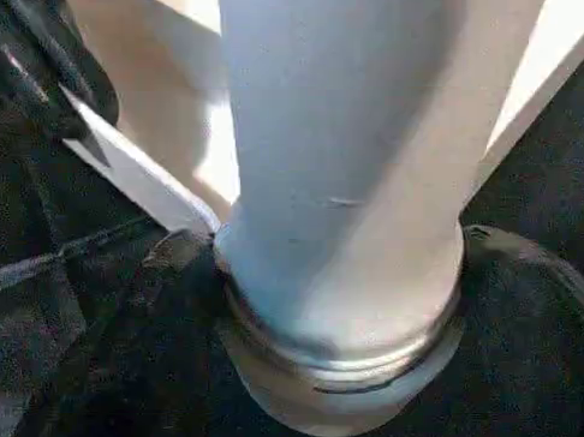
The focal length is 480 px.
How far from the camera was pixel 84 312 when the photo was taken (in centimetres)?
14.9

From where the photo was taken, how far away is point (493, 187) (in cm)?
17.8

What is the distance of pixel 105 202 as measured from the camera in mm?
173

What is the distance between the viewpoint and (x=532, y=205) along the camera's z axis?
0.172 metres

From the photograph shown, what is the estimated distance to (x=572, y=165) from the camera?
18.2 centimetres

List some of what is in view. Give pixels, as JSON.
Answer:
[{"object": "leg", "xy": [338, 118]}]

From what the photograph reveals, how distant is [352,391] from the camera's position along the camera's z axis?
0.082 meters

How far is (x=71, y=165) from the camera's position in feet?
0.598

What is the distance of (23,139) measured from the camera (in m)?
0.189
